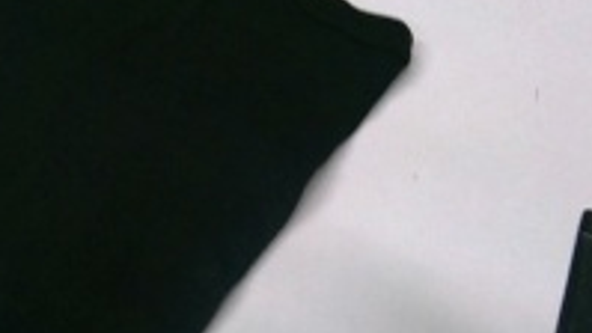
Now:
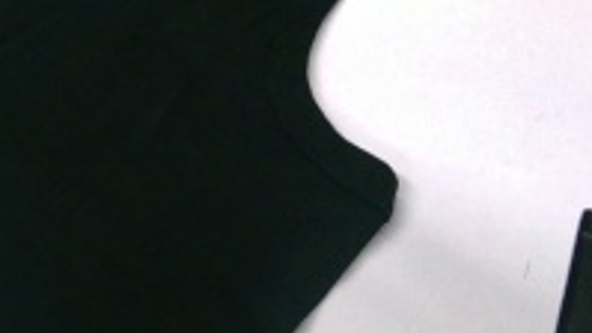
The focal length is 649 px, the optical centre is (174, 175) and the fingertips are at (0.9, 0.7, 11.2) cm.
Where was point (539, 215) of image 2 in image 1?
[543, 54]
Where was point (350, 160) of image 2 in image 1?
[367, 24]
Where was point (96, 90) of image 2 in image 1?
out of view
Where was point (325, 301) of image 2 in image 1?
[359, 127]
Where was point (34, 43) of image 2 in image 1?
out of view
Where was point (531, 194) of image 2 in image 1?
[533, 38]
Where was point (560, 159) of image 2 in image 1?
[556, 12]
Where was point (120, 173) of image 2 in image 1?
[156, 54]
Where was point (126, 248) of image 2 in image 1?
[166, 106]
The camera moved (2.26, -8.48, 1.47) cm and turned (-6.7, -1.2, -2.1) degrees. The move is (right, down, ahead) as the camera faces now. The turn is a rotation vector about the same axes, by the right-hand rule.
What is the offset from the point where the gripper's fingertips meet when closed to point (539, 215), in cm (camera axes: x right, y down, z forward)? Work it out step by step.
Same point in image 1: (543, 54)
Lens distortion: small
With the camera's turn undone = (543, 54) rotated by (6.7, 1.2, 2.1) degrees = (578, -14)
Shift in y = -14 - 215 = -229 px
Pixels from centre = -14 - 175 = -189 px
Depth = (focal length * move down - pixels from centre * move ahead) / shift = (649 * (-8.48) - (-189) * 1.47) / (-229) = (-5503.52 - (-277.83)) / (-229) = -5225.69 / (-229) = 22.8 cm
Right of the camera = (x - centre x) * depth / focal length = (539 - 174) * 22.8 / 649 = 12.8 cm
Down from the camera = (y - centre y) * depth / focal length = (215 - 175) * 22.8 / 649 = 1.4 cm
From the fingertips = (right, down, depth) - fingertips = (12.8, 1.4, 22.8) - (0.9, 0.7, 11.2) = (11.9, 0.7, 11.6) cm
Between the fingers? no
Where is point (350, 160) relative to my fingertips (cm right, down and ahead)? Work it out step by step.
Same point in image 1: (367, 24)
Lens distortion: small
With the camera's turn undone = (367, 24) rotated by (6.7, 1.2, 2.1) degrees = (396, -52)
Shift in y = -52 - 160 = -212 px
Pixels from centre = -52 - 175 = -227 px
Depth = (focal length * move down - pixels from centre * move ahead) / shift = (649 * (-8.48) - (-227) * 1.47) / (-212) = (-5503.52 - (-333.69)) / (-212) = -5169.83 / (-212) = 24.4 cm
Right of the camera = (x - centre x) * depth / focal length = (350 - 174) * 24.4 / 649 = 6.6 cm
Down from the camera = (y - centre y) * depth / focal length = (160 - 175) * 24.4 / 649 = -0.6 cm
From the fingertips = (right, down, depth) - fingertips = (6.6, -0.6, 24.4) - (0.9, 0.7, 11.2) = (5.7, -1.3, 13.2) cm
Between the fingers? no
